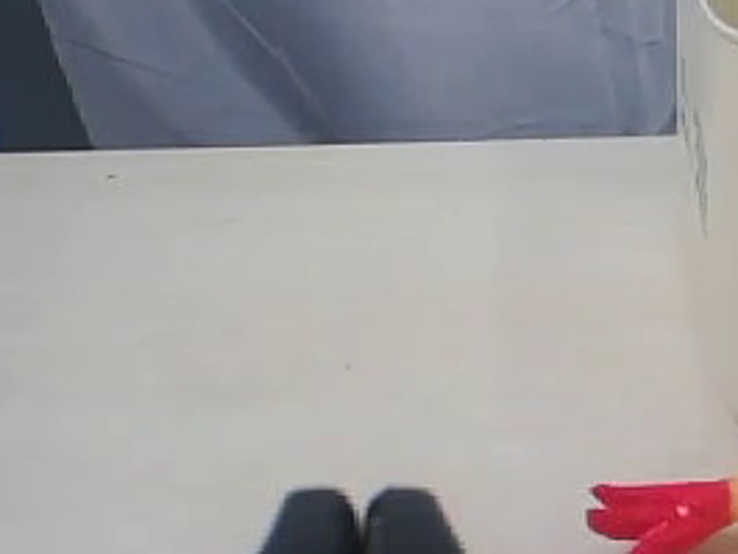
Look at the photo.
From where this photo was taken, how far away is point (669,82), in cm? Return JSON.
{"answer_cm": 81.6}
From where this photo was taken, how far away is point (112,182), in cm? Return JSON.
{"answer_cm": 66.2}
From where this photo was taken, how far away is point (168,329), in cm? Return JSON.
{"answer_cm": 53.9}
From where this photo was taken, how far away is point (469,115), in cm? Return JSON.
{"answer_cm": 86.0}
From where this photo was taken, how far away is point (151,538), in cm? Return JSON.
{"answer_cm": 43.1}
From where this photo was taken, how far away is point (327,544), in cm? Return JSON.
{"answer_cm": 10.4}
